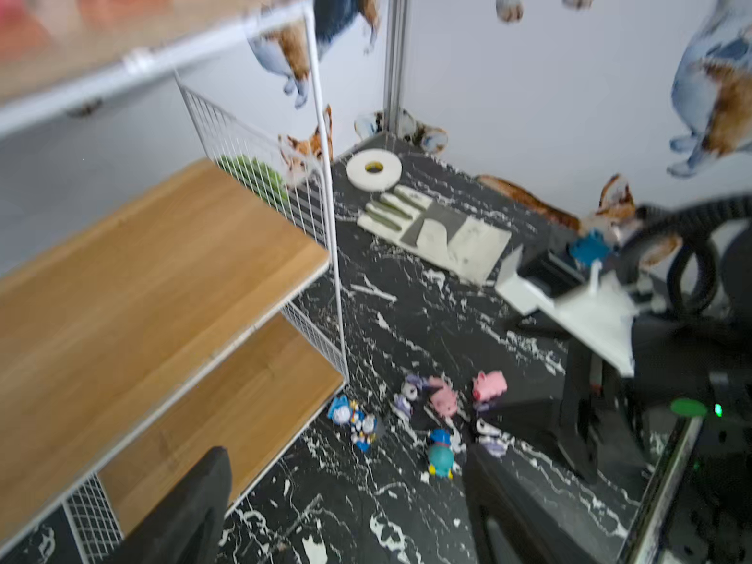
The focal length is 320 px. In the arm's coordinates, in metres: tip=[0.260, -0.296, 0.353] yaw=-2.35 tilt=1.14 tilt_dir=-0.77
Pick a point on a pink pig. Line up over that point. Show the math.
Pink pig: at (443, 399)
Where the gripper would land: (355, 530)
Offset right in the image ~ 0.115 m
Offset up in the image ~ 0.126 m
Image right, in the arm's axes = (cos(yaw), sin(yaw)) = (cos(-2.35), sin(-2.35)) = (-0.703, -0.711)
Image up, in the arm's axes = (-sin(yaw), cos(yaw)) = (0.711, -0.703)
Move = offset right * image right + offset up * image up = 0.115 * (-0.703, -0.711) + 0.126 * (0.711, -0.703) = (0.009, -0.170) m
New position = tip + move = (0.260, -0.296) + (0.009, -0.170) = (0.269, -0.466) m
Length of the move = sqrt(0.009**2 + (-0.170)**2) = 0.170 m
Already lined up (within 0.02 m)? 0.170 >= 0.02, so no
